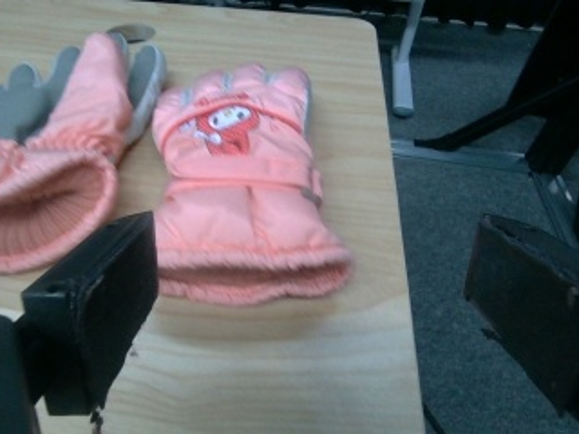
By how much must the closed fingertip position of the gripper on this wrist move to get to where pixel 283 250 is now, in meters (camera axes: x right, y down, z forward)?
(-0.007, 0.008, 0.054)

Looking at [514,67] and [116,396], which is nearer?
[116,396]

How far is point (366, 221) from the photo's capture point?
239 millimetres

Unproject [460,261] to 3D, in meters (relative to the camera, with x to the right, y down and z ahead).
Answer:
(0.419, 0.109, 0.984)

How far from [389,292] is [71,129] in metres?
0.196

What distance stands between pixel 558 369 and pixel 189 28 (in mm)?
432

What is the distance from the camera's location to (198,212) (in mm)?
172

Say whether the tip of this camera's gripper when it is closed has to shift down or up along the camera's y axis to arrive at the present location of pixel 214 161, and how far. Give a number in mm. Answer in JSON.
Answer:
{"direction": "up", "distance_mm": 34}

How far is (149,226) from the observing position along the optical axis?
0.088m

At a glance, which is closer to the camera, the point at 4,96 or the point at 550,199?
the point at 4,96

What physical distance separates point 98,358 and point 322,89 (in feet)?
1.011

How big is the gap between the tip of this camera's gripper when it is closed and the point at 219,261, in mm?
60

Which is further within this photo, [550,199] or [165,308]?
[550,199]

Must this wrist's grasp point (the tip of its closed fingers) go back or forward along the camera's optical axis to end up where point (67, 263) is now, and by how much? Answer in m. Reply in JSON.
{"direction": "back", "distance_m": 0.044}

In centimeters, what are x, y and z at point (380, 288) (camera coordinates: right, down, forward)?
(4.7, 3.7, 20.7)

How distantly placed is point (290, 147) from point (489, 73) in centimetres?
173.7

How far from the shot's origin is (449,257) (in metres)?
0.986

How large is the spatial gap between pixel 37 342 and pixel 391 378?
15.2 centimetres

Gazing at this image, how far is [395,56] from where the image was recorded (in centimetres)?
161.0

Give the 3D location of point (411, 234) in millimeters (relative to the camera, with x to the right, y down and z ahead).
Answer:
(314, 44, 1029)

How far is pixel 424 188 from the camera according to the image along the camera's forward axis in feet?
3.754

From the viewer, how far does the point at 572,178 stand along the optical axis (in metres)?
1.212

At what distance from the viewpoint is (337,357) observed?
180mm

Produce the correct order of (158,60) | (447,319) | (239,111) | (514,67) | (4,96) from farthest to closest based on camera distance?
1. (514,67)
2. (447,319)
3. (158,60)
4. (4,96)
5. (239,111)

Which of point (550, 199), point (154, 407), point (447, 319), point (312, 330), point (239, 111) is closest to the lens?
point (154, 407)

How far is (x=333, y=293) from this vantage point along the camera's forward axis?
0.664ft

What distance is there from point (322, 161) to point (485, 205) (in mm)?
998
